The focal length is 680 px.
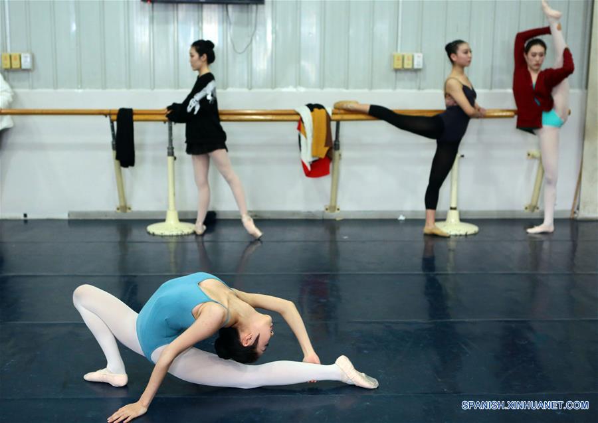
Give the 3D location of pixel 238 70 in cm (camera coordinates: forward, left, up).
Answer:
(601, 54, 126)

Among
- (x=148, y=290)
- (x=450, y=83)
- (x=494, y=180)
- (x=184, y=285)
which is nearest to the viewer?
(x=184, y=285)

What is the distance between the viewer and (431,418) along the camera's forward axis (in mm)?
2426

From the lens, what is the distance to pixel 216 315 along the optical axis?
2.36m

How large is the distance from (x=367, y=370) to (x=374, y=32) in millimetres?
3922

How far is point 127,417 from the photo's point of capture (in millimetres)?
2387

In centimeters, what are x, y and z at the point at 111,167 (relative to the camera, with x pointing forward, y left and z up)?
(614, 171, 40)

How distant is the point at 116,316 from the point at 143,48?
381 centimetres

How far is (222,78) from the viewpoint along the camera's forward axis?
19.7ft

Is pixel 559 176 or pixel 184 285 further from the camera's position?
pixel 559 176

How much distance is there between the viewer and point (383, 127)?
6164 millimetres

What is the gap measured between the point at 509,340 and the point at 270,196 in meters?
3.36

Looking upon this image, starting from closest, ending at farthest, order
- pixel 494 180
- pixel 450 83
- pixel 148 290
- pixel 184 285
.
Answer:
1. pixel 184 285
2. pixel 148 290
3. pixel 450 83
4. pixel 494 180

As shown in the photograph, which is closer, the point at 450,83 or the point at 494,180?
the point at 450,83

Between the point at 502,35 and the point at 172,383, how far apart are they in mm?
4657

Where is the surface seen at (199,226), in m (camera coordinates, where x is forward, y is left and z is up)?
(5.53, 0.81, -0.12)

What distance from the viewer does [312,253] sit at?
16.0ft

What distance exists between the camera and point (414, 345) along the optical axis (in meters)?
3.11

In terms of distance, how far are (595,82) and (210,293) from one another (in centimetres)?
483

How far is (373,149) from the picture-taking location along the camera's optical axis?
6.19m

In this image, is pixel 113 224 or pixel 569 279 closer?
pixel 569 279

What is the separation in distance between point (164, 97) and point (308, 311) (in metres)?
3.13

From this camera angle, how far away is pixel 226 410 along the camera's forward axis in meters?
2.50
